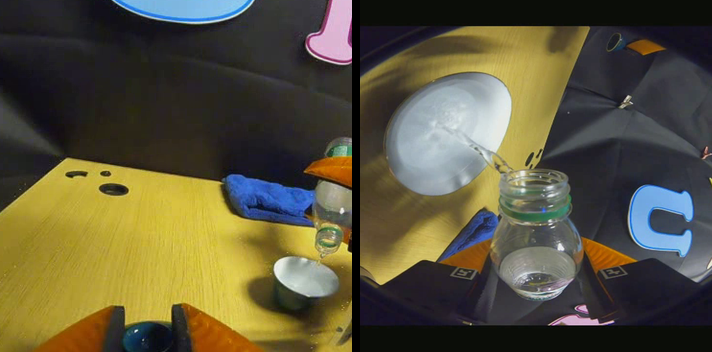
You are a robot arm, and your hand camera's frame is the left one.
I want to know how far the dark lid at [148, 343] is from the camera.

0.114 meters

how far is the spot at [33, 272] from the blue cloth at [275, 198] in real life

0.453 meters

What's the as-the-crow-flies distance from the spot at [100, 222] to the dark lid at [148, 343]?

0.337 meters

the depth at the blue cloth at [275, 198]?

0.574 meters

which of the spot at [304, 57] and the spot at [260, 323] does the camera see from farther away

the spot at [304, 57]

